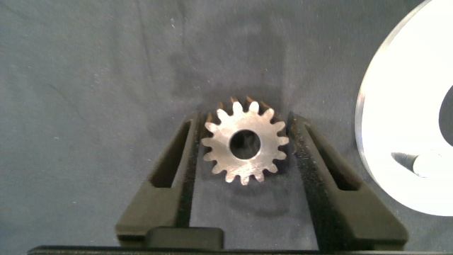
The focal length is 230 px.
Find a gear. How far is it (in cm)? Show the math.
Pixel: (249, 123)
Edges: (239, 175), (252, 101)
Size in pixels = sqrt((252 - 239)**2 + (175 - 101)**2) = 75 px
Physical size ~ 3.8 cm
Distance = focal length * physical size / size in pixels = 230 * 3.8 / 75 = 11.7 cm
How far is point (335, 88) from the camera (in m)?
0.132
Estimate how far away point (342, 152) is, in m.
0.142
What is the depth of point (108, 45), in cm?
12.2
